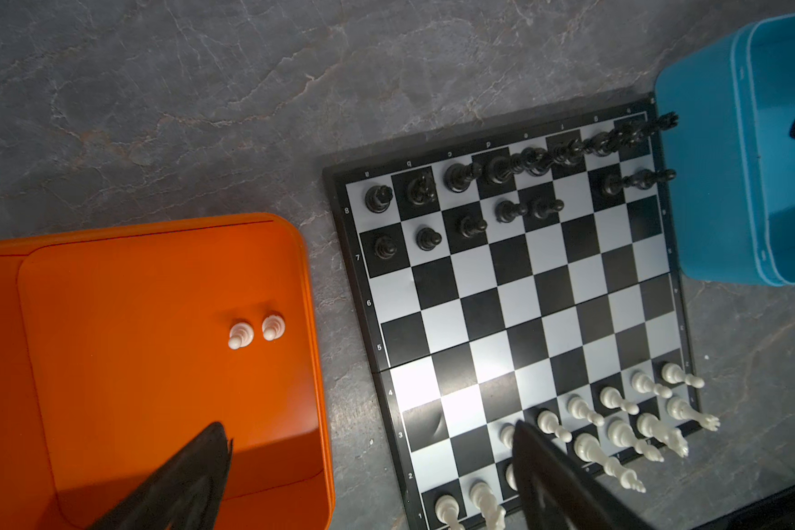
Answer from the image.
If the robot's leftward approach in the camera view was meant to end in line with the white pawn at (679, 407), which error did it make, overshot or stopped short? overshot
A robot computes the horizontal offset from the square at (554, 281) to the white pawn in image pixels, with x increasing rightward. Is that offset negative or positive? positive
